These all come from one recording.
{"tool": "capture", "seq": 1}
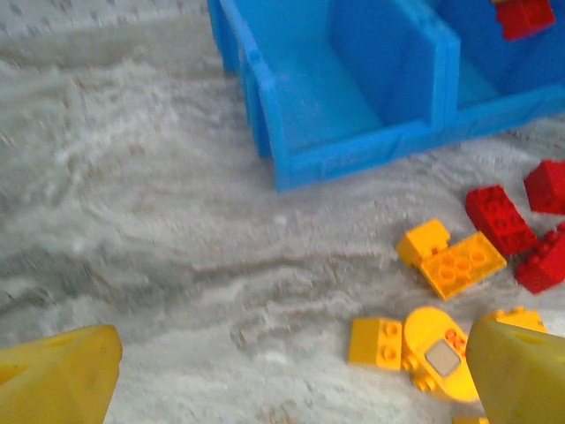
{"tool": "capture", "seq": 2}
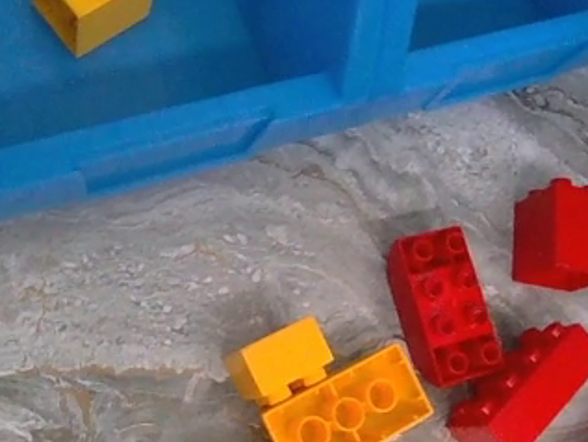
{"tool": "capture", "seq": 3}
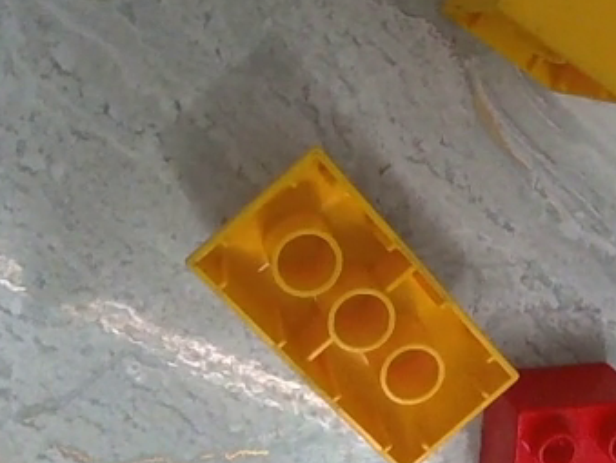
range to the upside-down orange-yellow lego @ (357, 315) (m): 0.14
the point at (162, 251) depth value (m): 0.15
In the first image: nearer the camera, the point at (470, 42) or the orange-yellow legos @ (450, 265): orange-yellow legos @ (450, 265)
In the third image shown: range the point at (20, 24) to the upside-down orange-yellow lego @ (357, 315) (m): 0.08
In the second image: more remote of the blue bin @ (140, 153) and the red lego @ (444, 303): red lego
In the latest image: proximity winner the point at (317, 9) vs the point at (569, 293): point at (317, 9)
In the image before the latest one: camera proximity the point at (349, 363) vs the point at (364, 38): point at (364, 38)
